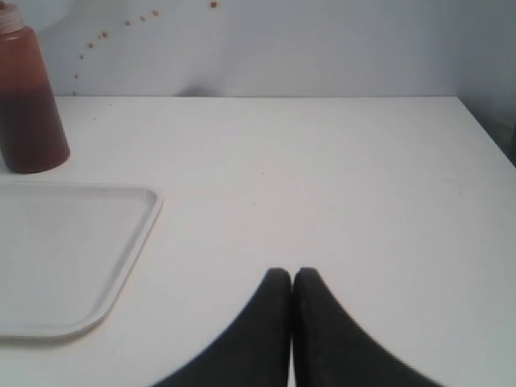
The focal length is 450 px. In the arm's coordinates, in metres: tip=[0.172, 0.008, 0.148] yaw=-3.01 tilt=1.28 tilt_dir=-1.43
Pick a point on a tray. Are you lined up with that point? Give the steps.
Tray: at (66, 258)
Spot straight below the gripper: below the image
Error right in the image ≈ -0.189 m
Error up in the image ≈ 0.207 m
Image right, in the arm's axes = (cos(yaw), sin(yaw)) = (cos(-3.01), sin(-3.01)) = (-0.991, -0.131)
Image up, in the arm's axes = (-sin(yaw), cos(yaw)) = (0.131, -0.991)
Move = error right × image right + error up × image up = -0.189 × (-0.991, -0.131) + 0.207 × (0.131, -0.991) = (0.214, -0.180) m
Goal = tip + move = (0.172, 0.008) + (0.214, -0.180) = (0.386, -0.172) m
Distance to move = √(0.214² + (-0.180)²) = 0.280 m
Lined up (within 0.02 m)? 0.280 ≥ 0.02, so no
